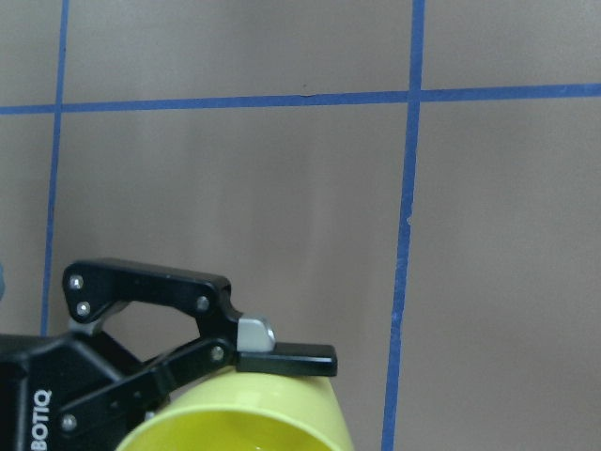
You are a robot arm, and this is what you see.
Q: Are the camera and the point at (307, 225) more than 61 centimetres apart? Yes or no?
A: No.
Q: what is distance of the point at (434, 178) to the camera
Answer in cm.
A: 35.6
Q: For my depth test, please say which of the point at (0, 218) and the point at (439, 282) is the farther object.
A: point at (0, 218)
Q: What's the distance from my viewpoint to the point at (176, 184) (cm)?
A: 44.0
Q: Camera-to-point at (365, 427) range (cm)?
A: 37.2
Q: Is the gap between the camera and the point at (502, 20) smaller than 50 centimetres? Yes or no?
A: Yes.
